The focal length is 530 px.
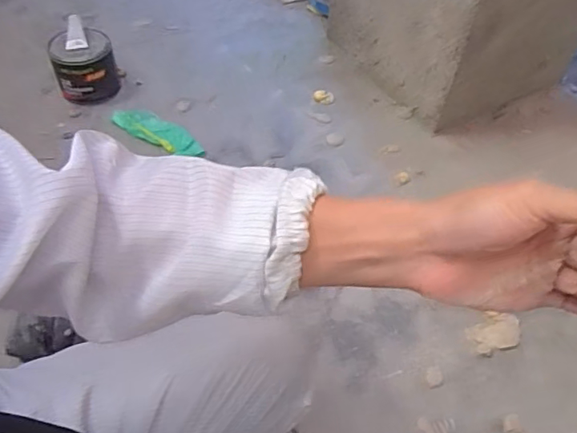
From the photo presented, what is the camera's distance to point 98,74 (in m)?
1.336

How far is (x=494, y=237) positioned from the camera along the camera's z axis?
30.2 centimetres

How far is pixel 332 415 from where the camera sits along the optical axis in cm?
90.7

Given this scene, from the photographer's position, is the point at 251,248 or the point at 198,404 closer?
the point at 251,248

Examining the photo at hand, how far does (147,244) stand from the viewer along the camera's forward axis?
0.356 m

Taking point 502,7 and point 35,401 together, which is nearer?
point 35,401

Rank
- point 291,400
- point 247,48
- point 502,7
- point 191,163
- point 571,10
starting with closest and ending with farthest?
point 191,163 → point 291,400 → point 502,7 → point 571,10 → point 247,48

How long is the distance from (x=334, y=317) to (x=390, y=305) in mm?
116

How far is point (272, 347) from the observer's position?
2.052ft

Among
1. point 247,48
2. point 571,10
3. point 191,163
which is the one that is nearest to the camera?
point 191,163

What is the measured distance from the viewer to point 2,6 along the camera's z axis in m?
1.631

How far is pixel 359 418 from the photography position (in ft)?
2.989

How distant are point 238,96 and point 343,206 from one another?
1151mm

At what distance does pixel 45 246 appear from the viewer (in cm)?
33.4

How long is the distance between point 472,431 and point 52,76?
1299 mm

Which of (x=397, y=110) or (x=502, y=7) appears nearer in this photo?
(x=502, y=7)

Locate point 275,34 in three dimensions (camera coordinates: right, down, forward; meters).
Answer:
(-0.040, -0.554, 1.617)

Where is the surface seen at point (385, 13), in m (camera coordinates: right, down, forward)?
(0.246, -0.518, 1.357)

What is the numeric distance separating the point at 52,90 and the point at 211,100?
1.379 feet

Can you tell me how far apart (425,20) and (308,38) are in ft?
1.480

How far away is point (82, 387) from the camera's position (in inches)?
22.42

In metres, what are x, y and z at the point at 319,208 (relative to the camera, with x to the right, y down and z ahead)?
(0.020, -0.006, 0.349)

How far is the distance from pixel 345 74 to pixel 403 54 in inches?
8.18
